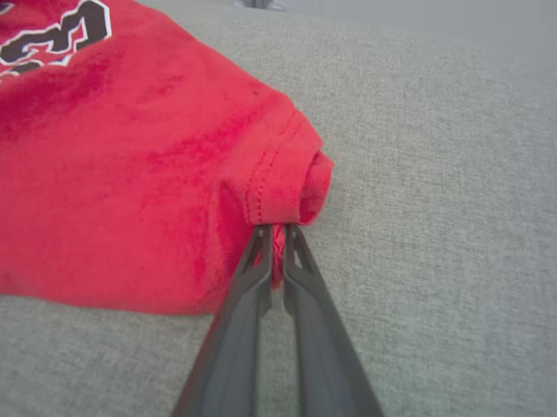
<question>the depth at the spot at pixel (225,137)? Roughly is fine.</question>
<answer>14 cm</answer>
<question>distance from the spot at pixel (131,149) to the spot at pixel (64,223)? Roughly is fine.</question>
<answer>4 cm</answer>
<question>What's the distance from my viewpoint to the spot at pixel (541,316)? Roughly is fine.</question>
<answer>11 cm</answer>
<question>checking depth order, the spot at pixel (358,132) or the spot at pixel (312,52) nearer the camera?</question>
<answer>The spot at pixel (358,132)</answer>
